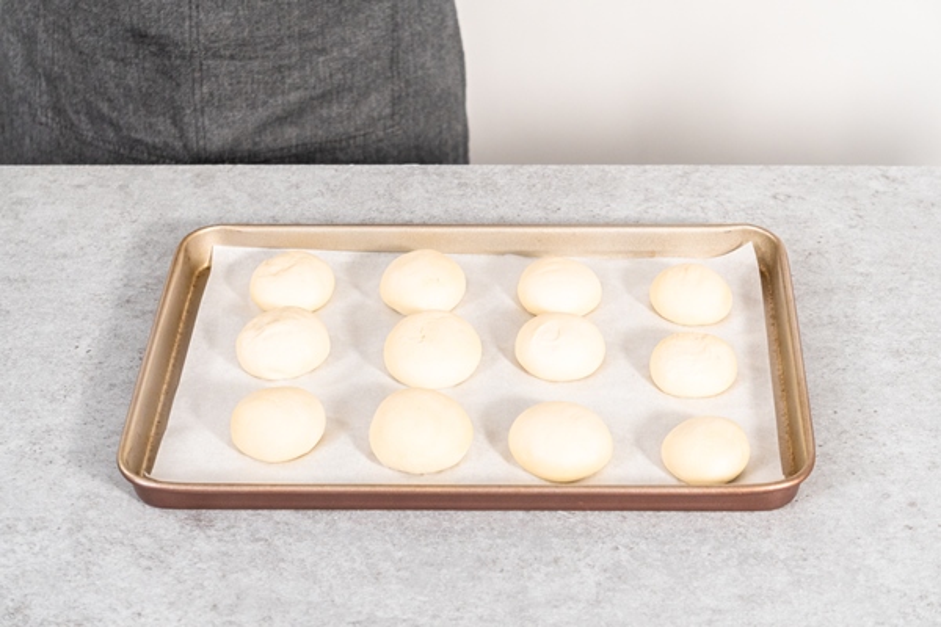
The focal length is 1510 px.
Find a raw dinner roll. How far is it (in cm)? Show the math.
Pixel: (419, 431)
Endpoints: (369, 430), (472, 433)
Apparent size = √((472 - 369)² + (433 - 430)²) = 103 px
True size ≈ 6.5 cm
Depth = focal length · true size / apparent size = 1510 · 6.5 / 103 = 95.3 cm
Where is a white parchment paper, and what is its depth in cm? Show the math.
Pixel: (475, 395)
Endpoints: (179, 386), (767, 362)
Apparent size = √((767 - 179)² + (386 - 362)²) = 588 px
True size ≈ 39.4 cm
Depth = focal length · true size / apparent size = 1510 · 39.4 / 588 = 101.2 cm
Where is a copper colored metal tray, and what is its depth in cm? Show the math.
Pixel: (466, 497)
Endpoints: (137, 384), (800, 361)
Apparent size = √((800 - 137)² + (384 - 361)²) = 663 px
True size ≈ 44.3 cm
Depth = focal length · true size / apparent size = 1510 · 44.3 / 663 = 100.9 cm
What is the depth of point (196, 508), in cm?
94.5
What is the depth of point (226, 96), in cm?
129.8
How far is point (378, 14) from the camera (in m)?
1.307
